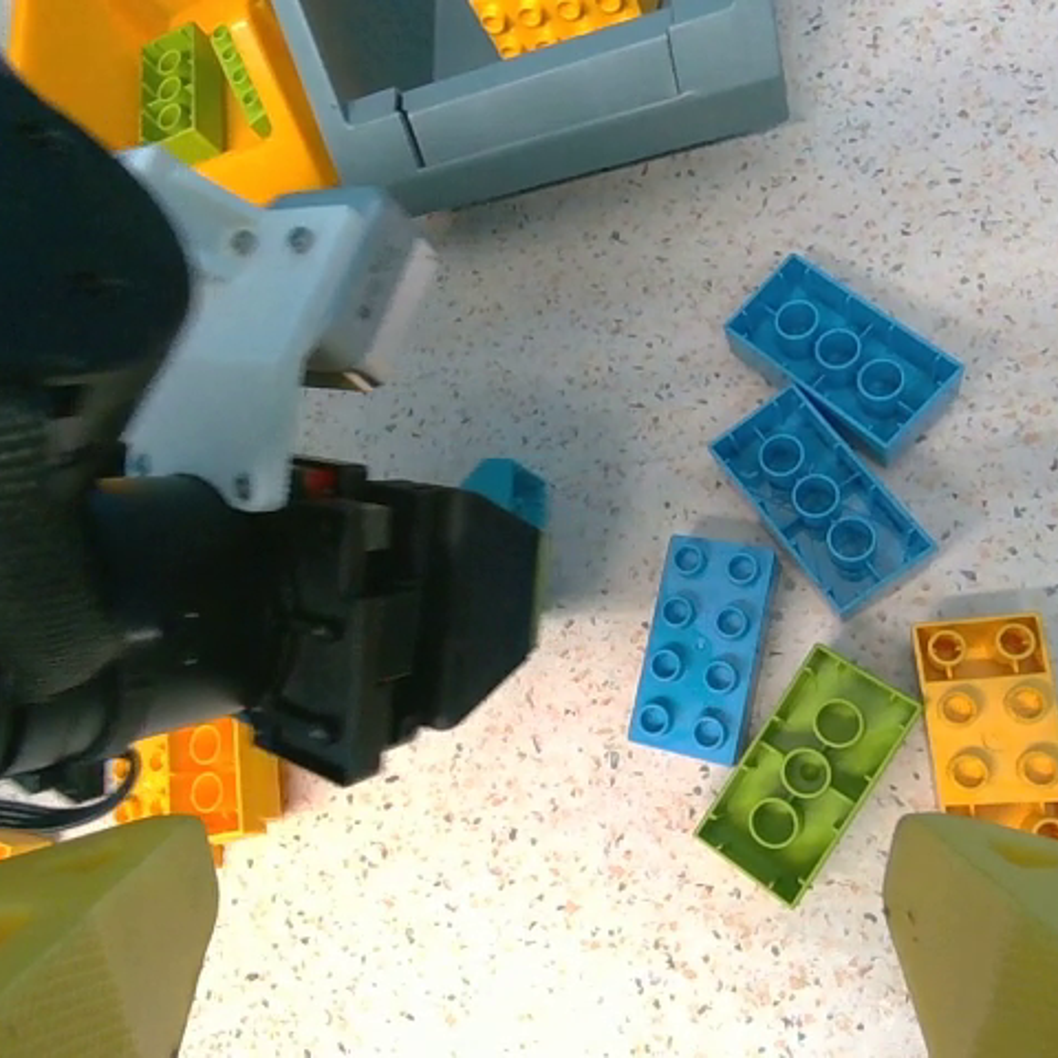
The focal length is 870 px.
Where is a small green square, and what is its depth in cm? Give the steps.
Location: (807, 772)
Edge pixels: (745, 869), (871, 675)
Span in pixels = sqrt((871 - 745)^2 + (869 - 675)^2) = 231 px
True span: about 6.2 cm
Distance from the camera = focal length * true span / span in pixels = 870 * 6.2 / 231 = 23.4 cm
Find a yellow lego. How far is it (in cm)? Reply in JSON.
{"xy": [995, 721], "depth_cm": 21.9}
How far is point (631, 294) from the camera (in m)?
0.310
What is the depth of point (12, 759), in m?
0.142
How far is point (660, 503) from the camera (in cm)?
28.7
